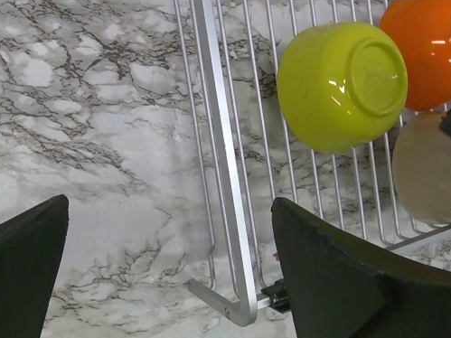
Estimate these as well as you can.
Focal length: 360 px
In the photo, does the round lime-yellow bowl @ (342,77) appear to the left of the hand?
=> Nope.
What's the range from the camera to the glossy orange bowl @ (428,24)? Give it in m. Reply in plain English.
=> The distance between the lens and the glossy orange bowl @ (428,24) is 0.308 m.
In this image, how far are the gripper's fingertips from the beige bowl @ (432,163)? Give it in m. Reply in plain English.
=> The distance separating the beige bowl @ (432,163) from the fingertips is 0.280 m.
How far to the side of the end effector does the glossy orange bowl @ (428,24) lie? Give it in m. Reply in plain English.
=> Lining my fingers up with the glossy orange bowl @ (428,24) takes a sideways move of 0.221 m to the right.
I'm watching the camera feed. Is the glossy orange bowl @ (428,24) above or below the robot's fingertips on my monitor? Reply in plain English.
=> The glossy orange bowl @ (428,24) appears above the robot's fingertips in the camera image.
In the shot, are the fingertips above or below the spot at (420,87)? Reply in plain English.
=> The fingertips appear below the spot at (420,87) in the shot.
